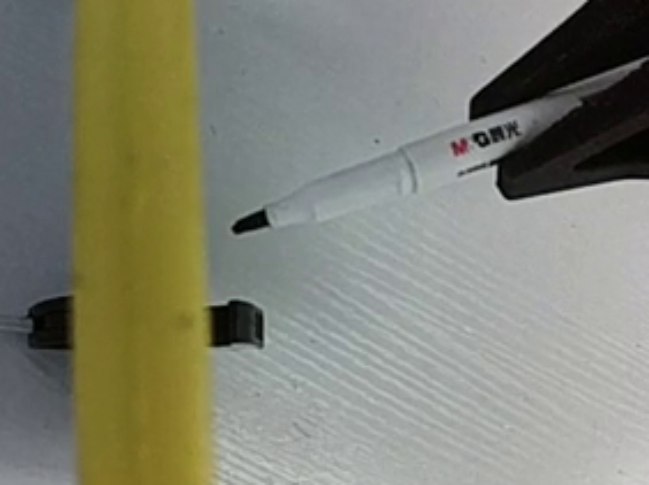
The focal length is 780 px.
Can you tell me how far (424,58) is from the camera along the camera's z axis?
346 mm

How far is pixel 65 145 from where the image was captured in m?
0.250

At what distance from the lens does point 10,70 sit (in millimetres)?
247

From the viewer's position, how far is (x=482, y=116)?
0.517 feet

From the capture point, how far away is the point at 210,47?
0.953 ft

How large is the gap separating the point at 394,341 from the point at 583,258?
0.399ft

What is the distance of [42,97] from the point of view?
0.821 feet

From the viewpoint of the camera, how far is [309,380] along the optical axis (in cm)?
27.5

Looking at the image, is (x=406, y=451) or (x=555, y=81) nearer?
(x=555, y=81)

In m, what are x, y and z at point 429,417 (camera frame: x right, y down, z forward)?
(0.041, 0.067, 0.297)

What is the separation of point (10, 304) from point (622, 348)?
278 millimetres

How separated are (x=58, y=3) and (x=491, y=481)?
0.249 m

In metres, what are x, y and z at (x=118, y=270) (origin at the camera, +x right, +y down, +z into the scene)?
(-0.016, 0.002, 0.059)

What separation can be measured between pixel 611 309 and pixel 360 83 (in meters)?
0.165

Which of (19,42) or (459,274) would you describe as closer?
(19,42)

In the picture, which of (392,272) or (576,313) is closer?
(392,272)

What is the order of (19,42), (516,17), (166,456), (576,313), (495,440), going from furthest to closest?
(516,17) > (576,313) > (495,440) > (19,42) > (166,456)

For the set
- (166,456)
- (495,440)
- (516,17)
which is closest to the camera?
(166,456)

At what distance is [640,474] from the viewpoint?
0.349 metres

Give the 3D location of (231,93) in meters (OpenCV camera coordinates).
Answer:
(-0.035, -0.056, 0.289)

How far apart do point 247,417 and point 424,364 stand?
7.7 centimetres

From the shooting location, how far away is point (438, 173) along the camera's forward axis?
0.150m

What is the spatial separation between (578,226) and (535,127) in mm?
232
